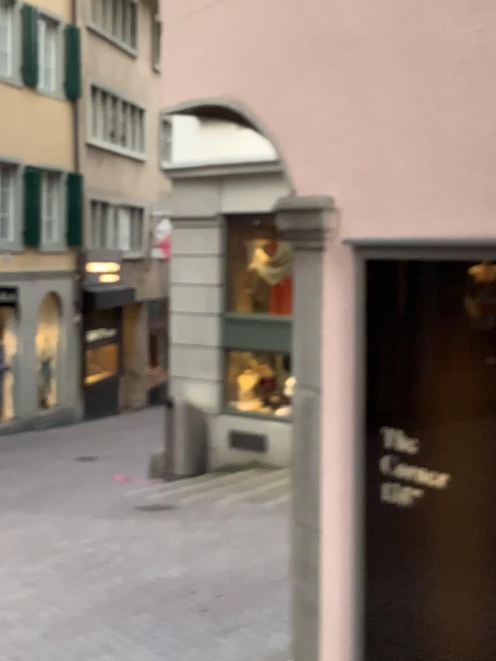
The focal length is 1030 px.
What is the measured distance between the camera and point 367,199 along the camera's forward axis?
11.9 ft

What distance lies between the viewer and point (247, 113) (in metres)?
4.11

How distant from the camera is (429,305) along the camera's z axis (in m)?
3.40

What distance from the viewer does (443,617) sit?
3412 millimetres

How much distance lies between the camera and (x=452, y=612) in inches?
133

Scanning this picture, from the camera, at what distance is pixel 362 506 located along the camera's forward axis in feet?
12.3

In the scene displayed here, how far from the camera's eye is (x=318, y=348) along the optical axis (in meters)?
3.80

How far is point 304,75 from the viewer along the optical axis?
382 cm
